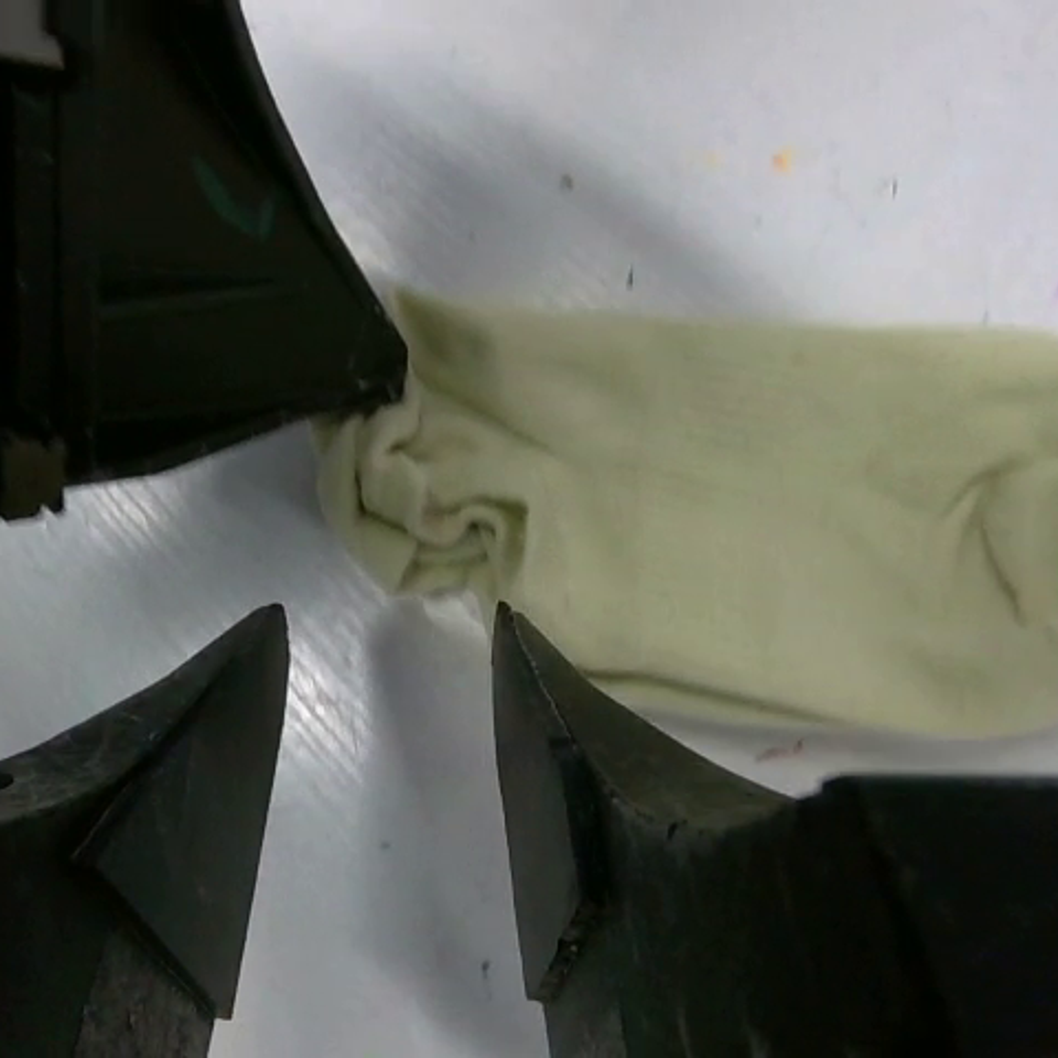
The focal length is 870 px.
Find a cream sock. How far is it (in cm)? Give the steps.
Position in the image: (763, 523)
Endpoints: (701, 716), (725, 324)
Apparent span = √((725 − 701)² + (716 − 324)²) = 393 px
True span ≈ 7.5 cm
Depth = focal length × true span ÷ apparent span = 870 × 7.5 ÷ 393 = 16.6 cm
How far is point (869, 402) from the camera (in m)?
0.156
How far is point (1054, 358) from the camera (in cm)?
14.5
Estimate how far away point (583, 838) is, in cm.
6.9
